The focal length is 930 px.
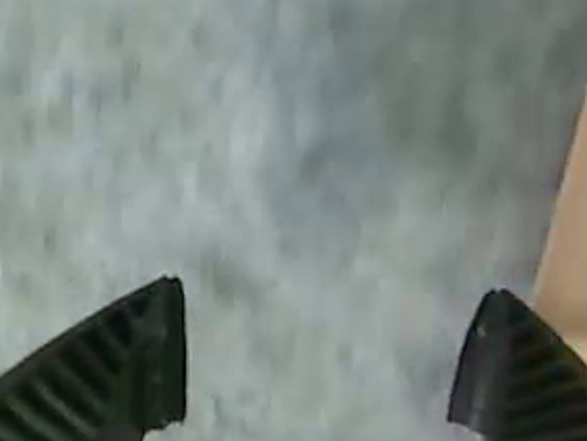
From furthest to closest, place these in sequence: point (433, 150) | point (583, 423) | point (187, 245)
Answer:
point (187, 245) → point (433, 150) → point (583, 423)

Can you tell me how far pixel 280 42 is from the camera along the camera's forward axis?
14.3cm

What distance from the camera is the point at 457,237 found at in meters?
0.140

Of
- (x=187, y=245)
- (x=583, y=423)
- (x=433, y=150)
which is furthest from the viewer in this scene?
(x=187, y=245)

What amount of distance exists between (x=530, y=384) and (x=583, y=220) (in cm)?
2.9

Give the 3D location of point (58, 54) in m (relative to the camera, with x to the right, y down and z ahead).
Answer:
(-0.041, -0.029, 0.159)

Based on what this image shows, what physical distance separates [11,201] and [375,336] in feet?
0.236

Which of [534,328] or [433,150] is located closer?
[534,328]

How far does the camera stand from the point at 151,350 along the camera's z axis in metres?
0.116

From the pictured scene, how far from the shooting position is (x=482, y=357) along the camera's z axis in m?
0.114

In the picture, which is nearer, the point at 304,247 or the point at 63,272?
the point at 304,247

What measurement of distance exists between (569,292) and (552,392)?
0.027m

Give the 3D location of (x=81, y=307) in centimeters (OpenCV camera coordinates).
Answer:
(-3.9, 1.6, 17.1)

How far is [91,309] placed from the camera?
0.170 meters

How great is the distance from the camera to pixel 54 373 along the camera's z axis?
106 mm

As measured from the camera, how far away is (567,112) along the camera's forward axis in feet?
0.427

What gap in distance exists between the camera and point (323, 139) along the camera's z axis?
0.145 m

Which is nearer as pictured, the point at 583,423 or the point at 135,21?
the point at 583,423

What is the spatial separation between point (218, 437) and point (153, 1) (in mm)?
76

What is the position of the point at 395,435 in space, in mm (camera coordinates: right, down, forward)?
(16, 34, 152)

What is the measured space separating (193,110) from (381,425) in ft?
0.194

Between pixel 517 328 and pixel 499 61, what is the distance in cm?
3.9

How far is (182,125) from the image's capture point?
0.504 feet
